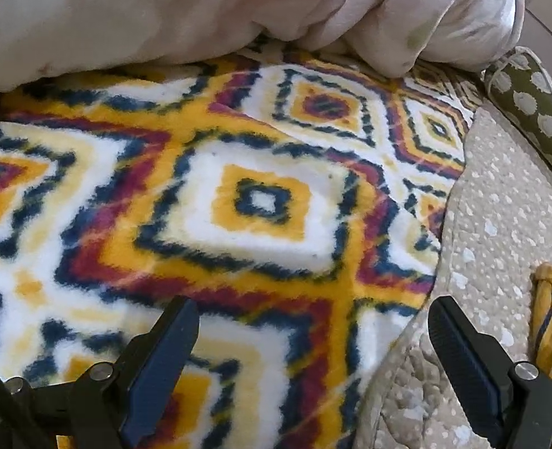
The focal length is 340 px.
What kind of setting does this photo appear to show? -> A bed or similar soft furnishing covered with fabrics
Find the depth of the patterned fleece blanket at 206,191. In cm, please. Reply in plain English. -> Looks like 16.6 centimeters.
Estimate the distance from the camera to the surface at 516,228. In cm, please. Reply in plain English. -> Around 26.4 centimeters.
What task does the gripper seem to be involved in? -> It seems to be handling or arranging bedding, though nothing is clearly held in the gripper yet.
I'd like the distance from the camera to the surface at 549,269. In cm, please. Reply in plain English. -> Its depth is about 21.8 centimeters.
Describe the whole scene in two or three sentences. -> A fuzzy fabric with concentric diamond shapes in yellow, maroon, navy and white fills most of the view. A puffy pale cover is bunched along the top, and a beige speckled fabric lies to the right. Two dark gripper fingers reach in from the bottom of the picture.
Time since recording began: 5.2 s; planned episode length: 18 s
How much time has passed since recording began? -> 5.2 s
